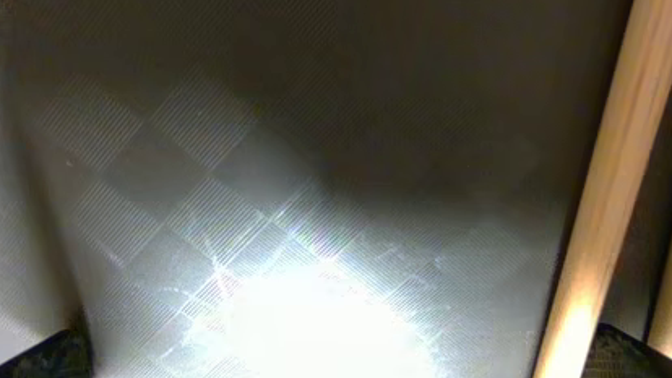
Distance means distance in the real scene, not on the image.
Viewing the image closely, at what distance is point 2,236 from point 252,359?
5.0 centimetres

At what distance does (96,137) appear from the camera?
0.084m

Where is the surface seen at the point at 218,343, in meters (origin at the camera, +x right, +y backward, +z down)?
(-0.022, -0.100, 0.029)

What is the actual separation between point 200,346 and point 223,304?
1.1cm

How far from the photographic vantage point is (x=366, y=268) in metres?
0.094

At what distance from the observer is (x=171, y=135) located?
8.4cm

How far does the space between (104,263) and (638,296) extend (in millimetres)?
96

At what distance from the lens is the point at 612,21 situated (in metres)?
0.078

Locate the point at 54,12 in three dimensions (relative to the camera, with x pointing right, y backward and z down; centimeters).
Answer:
(-4.1, -7.6, -2.6)

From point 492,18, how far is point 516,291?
49 mm

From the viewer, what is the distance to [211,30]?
0.077 meters

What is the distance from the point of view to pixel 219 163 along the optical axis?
8.6 centimetres

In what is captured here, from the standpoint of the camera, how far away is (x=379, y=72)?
0.263ft

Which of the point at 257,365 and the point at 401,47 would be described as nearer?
the point at 401,47

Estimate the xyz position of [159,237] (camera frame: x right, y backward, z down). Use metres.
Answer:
(-0.030, -0.091, 0.008)

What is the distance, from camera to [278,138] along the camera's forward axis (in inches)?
3.31

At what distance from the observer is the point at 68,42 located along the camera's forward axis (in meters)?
0.077

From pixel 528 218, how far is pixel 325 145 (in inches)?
1.47

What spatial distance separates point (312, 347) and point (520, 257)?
42 millimetres

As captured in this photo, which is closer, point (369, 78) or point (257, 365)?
point (369, 78)
